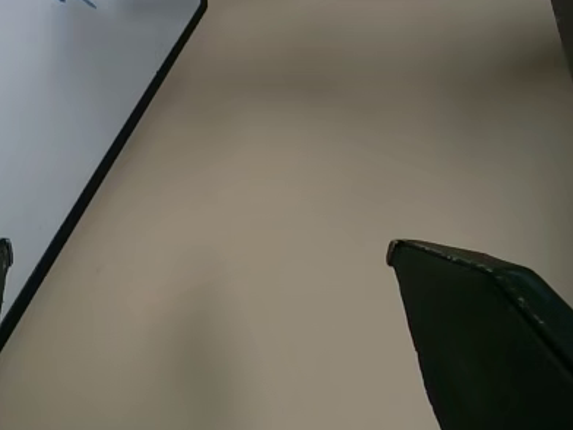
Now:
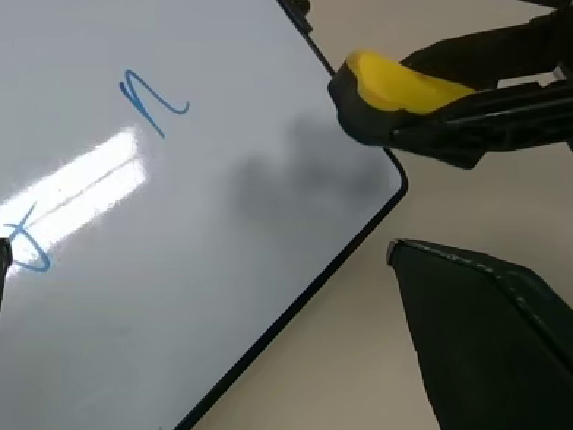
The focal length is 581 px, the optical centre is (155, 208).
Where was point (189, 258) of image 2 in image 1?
out of view
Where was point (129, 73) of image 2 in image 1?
out of view
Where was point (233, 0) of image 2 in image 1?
out of view
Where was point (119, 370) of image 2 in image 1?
out of view
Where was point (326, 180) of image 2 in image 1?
[122, 7]
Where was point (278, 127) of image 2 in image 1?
out of view
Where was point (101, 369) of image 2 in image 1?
out of view
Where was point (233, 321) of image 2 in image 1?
[53, 173]
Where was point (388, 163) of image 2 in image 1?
out of view
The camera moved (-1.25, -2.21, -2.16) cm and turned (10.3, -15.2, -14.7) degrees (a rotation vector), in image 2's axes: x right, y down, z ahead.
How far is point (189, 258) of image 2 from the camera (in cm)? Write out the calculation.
Match in image 1: out of view, so can't triangulate
Depth by eye ≈ 23.3 cm
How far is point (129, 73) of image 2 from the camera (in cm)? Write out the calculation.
Match in image 1: out of view, so can't triangulate
Depth by eye ≈ 25.4 cm
